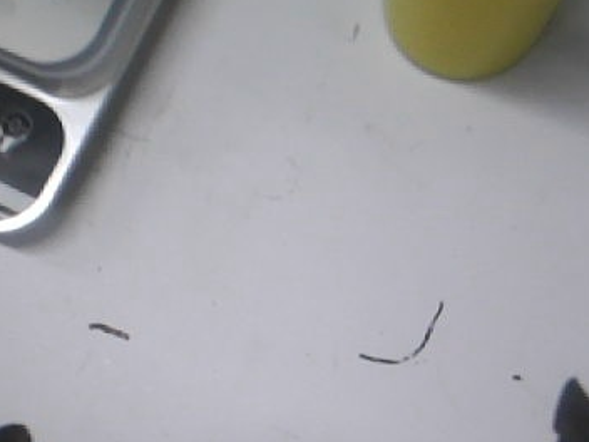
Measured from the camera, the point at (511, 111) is 326 millimetres away.
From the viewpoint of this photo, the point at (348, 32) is 334 millimetres away.
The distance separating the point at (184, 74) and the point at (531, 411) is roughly 183 millimetres.
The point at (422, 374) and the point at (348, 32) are 138 millimetres apart.
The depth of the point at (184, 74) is 328 millimetres.
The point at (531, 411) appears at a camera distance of 297 millimetres.
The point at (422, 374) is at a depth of 300 millimetres.
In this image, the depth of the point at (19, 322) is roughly 302 millimetres.
